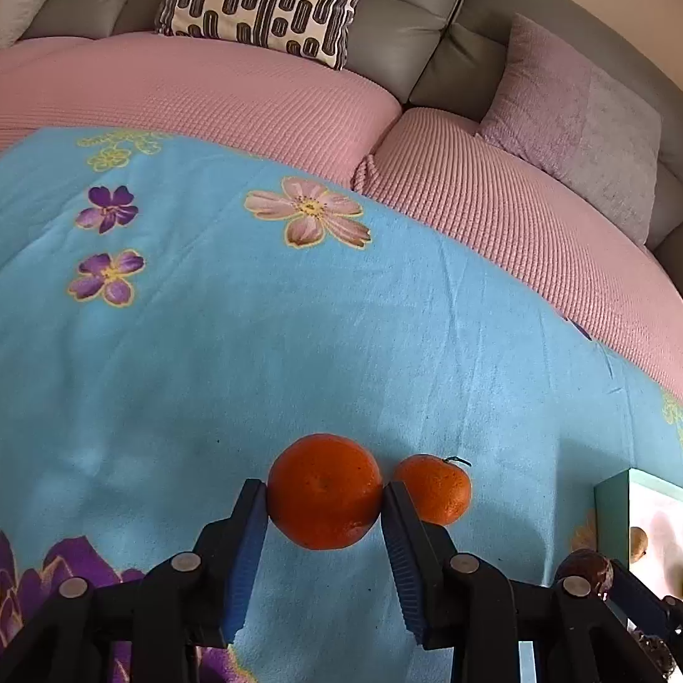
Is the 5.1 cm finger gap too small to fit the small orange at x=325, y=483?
No.
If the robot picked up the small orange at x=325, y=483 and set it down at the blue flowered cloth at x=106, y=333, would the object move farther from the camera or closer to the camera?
Farther.
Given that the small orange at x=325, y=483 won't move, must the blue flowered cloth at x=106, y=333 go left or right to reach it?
Right.
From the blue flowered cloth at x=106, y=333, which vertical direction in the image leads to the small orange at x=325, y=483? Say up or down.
Down.
